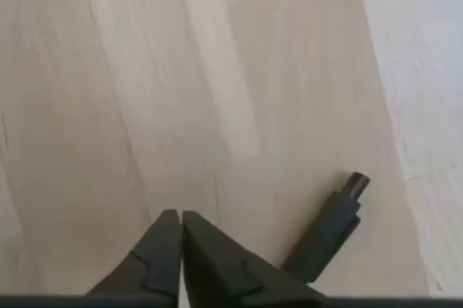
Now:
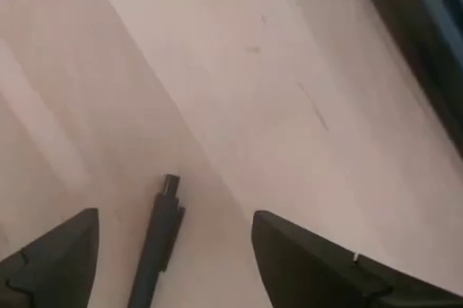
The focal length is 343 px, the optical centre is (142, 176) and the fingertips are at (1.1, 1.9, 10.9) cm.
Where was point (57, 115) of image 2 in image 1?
[247, 75]
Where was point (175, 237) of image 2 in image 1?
[341, 244]
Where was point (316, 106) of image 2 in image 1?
out of view
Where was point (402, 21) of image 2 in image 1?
out of view
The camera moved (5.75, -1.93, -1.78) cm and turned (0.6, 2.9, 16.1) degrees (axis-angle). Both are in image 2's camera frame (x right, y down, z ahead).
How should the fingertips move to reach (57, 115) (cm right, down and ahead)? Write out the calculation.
Match in image 1: (247, 75)
Lens distortion: small
Without the rotation = (247, 75) rotated by (-0.6, -2.9, -16.1) degrees = (197, 58)
Disparity in x = 197 - 57 = 140 px
Pixels from centre = 197 - 142 = 55 px
Depth = (focal length * move right - pixels from centre * move ahead) / disparity = (343 * 5.75 - 55 * (-1.78)) / 140 = (1972.25 - (-97.9)) / 140 = 2070.15 / 140 = 14.8 cm
Right of the camera = (x - centre x) * depth / focal length = (57 - 142) * 14.8 / 343 = -3.7 cm
Down from the camera = (y - centre y) * depth / focal length = (115 - 176) * 14.8 / 343 = -2.6 cm
Offset = (right, down, depth) - fingertips = (-3.7, -2.6, 14.8) - (1.1, 1.9, 10.9) = (-4.8, -4.5, 3.9) cm
Would closing now pinch that exact spot? no
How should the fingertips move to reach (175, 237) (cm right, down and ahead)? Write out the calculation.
Match in image 1: (341, 244)
Lens distortion: small
Without the rotation = (341, 244) rotated by (-0.6, -2.9, -16.1) degrees = (330, 192)
Disparity in x = 330 - 175 = 155 px
Pixels from centre = 330 - 142 = 188 px
Depth = (focal length * move right - pixels from centre * move ahead) / disparity = (343 * 5.75 - 188 * (-1.78)) / 155 = (1972.25 - (-334.64)) / 155 = 2306.89 / 155 = 14.9 cm
Right of the camera = (x - centre x) * depth / focal length = (175 - 142) * 14.9 / 343 = 1.4 cm
Down from the camera = (y - centre y) * depth / focal length = (237 - 176) * 14.9 / 343 = 2.6 cm
Offset = (right, down, depth) - fingertips = (1.4, 2.6, 14.9) - (1.1, 1.9, 10.9) = (0.3, 0.7, 4.0) cm
Would closing now pinch that exact spot? no
